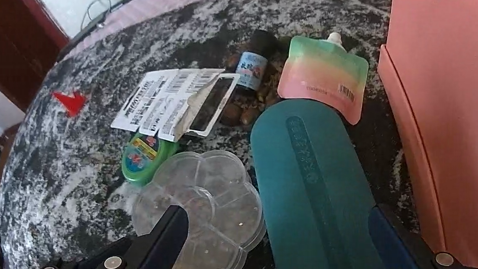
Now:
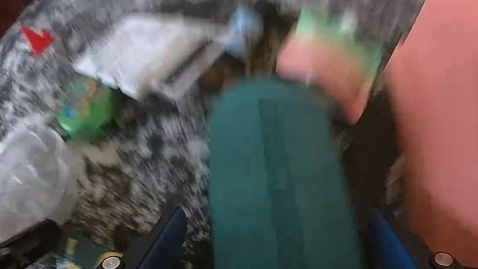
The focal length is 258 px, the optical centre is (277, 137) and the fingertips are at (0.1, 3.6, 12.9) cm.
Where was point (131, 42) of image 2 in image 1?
[156, 91]
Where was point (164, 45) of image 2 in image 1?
[185, 89]
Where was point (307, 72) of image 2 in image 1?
[307, 93]
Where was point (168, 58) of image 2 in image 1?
[191, 100]
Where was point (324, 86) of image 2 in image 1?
[324, 101]
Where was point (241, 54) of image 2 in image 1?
[252, 83]
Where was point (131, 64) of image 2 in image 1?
[160, 112]
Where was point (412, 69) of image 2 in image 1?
[399, 67]
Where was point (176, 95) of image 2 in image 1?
[205, 132]
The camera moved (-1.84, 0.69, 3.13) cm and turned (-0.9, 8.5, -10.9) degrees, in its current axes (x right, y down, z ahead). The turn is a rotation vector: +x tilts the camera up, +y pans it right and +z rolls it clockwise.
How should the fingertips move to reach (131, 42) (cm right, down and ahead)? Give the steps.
Same point in image 1: (156, 91)
Lens distortion: too large to triangulate
Depth by eye ≈ 18.9 cm
Right of the camera ≈ -12.8 cm
Down from the camera ≈ -8.3 cm
Offset = (right, down, depth) - fingertips = (-12.8, -8.3, 18.9) - (0.1, 3.6, 12.9) = (-12.9, -11.9, 6.0) cm
Would the fingertips close on that exact spot? no
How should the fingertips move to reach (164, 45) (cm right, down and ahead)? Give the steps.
Same point in image 1: (185, 89)
Lens distortion: too large to triangulate
Depth by eye ≈ 17.6 cm
Right of the camera ≈ -8.7 cm
Down from the camera ≈ -7.1 cm
Offset = (right, down, depth) - fingertips = (-8.7, -7.1, 17.6) - (0.1, 3.6, 12.9) = (-8.8, -10.7, 4.7) cm
Would the fingertips close on that exact spot? no
